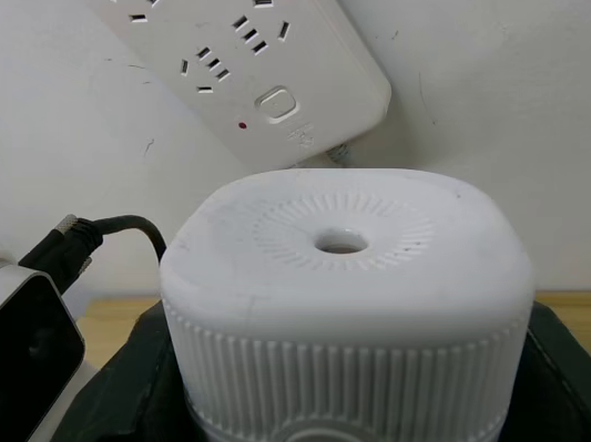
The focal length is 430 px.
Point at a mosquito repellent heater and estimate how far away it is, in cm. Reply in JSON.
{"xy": [348, 307], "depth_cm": 5.5}
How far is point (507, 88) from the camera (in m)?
0.198
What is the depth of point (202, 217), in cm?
7.5
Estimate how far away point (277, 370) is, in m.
0.056
